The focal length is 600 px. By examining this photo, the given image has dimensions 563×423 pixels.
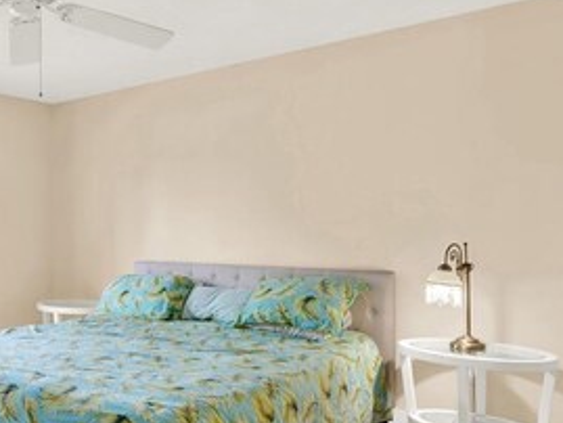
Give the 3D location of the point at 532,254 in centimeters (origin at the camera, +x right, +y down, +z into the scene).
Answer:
(125, 23, 347)

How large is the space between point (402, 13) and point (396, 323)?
1.77 m

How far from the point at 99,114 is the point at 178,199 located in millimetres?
1178

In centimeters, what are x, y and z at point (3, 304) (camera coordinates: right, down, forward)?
(-239, 80, 476)

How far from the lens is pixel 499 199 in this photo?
357 cm

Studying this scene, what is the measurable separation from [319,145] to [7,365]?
244 cm

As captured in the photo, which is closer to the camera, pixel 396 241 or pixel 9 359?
pixel 9 359

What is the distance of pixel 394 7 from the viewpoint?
137 inches

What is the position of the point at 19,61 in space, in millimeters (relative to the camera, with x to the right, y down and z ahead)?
(-1206, -694, 2598)

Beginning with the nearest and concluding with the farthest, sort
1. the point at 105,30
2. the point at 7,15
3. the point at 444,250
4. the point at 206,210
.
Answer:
the point at 105,30 → the point at 7,15 → the point at 444,250 → the point at 206,210

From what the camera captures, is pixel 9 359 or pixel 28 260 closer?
pixel 9 359

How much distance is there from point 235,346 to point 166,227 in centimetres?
182

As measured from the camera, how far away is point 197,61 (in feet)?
14.1

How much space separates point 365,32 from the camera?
3.90 m

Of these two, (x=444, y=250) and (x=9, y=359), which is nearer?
(x=9, y=359)

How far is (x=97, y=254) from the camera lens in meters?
5.05

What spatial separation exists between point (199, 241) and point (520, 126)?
2196 millimetres

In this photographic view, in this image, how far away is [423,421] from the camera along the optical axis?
3.24m

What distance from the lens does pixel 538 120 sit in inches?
138

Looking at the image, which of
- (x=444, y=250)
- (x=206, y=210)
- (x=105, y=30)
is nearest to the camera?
(x=105, y=30)

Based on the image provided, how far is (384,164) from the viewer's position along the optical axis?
12.7 feet

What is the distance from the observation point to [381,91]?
3894 mm

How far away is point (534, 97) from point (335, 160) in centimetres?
111
